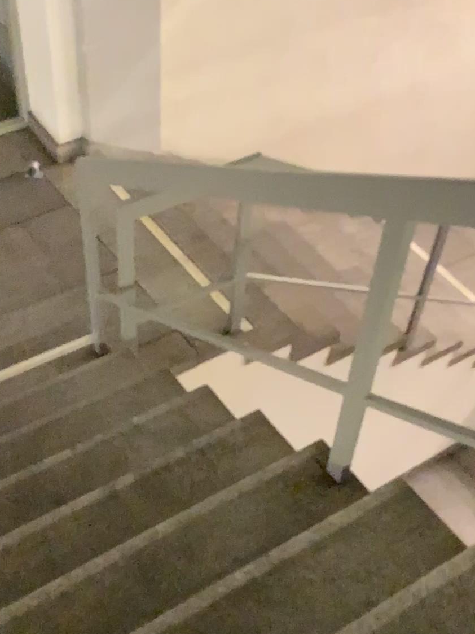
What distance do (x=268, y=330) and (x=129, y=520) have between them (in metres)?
2.21

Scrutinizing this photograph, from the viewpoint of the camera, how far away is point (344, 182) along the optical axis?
1.82m

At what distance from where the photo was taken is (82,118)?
189 inches

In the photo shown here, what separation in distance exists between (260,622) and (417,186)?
3.14 feet

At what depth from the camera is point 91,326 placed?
136 inches

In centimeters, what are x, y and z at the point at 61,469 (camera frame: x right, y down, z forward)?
(-54, 47, 270)

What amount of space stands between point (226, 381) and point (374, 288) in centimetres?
213

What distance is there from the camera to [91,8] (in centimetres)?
437

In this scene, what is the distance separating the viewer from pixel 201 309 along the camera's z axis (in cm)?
375

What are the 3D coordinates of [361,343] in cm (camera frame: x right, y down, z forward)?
(28, 6, 197)

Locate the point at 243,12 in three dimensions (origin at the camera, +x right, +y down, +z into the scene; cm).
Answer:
(3, -167, 504)

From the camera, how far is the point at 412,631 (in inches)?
67.3

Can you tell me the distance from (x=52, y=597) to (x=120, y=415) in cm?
99

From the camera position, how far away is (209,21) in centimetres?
493

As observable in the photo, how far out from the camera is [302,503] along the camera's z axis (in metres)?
2.26

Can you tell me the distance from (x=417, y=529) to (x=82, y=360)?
1987mm

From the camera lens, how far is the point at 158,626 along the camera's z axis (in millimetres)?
1840
